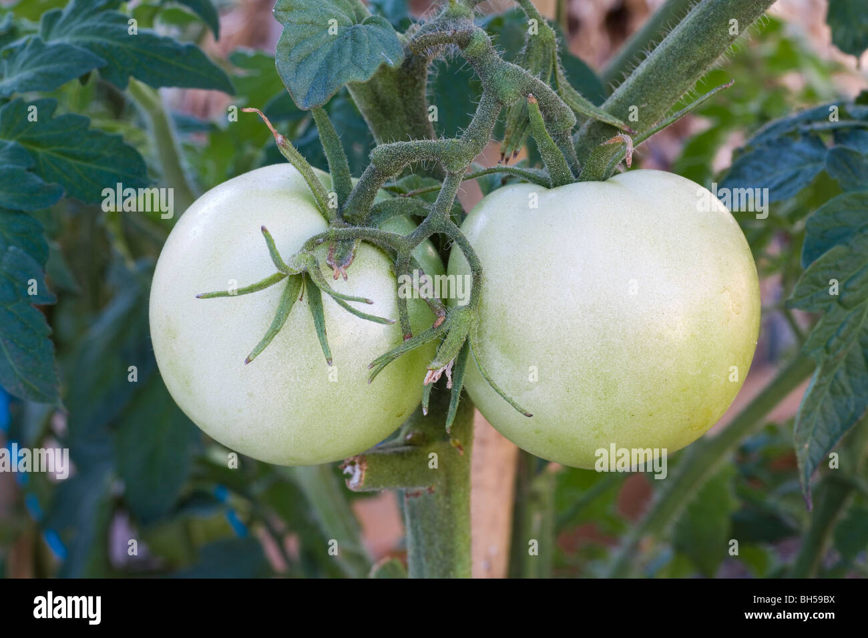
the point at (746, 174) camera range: 380 mm
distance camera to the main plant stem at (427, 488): 334 mm
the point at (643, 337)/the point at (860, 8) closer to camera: The point at (643, 337)
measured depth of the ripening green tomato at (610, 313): 286 mm
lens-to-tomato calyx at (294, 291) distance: 283 mm
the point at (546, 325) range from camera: 288 mm
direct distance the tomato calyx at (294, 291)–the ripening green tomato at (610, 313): 75 mm
